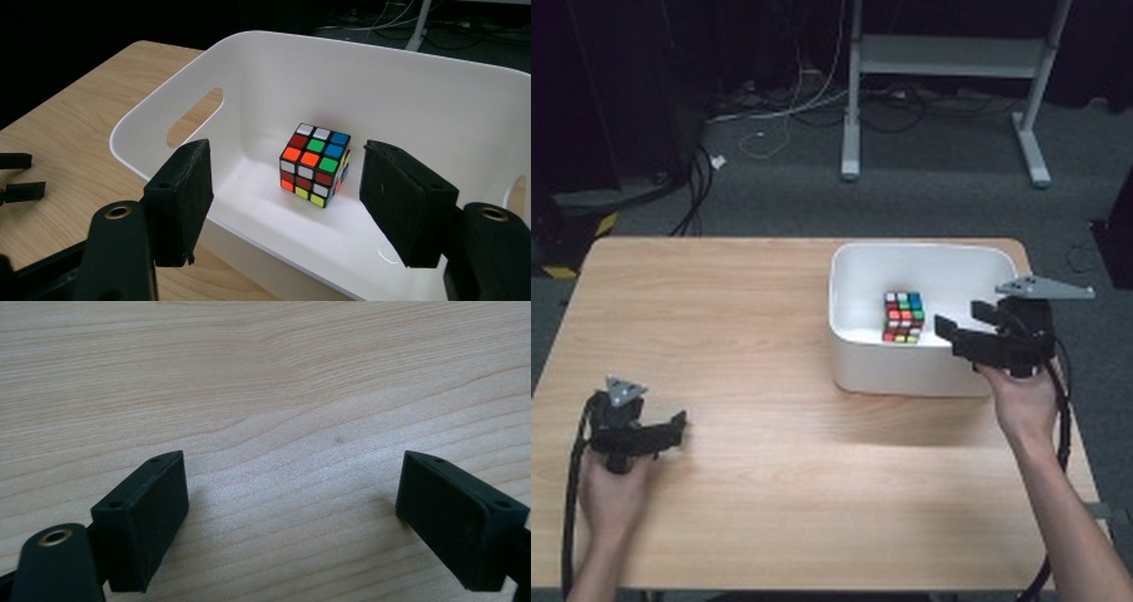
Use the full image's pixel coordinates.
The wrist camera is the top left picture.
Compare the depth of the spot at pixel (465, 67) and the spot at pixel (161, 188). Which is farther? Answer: the spot at pixel (465, 67)
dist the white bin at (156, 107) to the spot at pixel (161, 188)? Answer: 7.0 inches
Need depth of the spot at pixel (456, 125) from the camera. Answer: 8.6 inches
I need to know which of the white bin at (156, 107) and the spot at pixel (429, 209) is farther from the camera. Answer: the white bin at (156, 107)
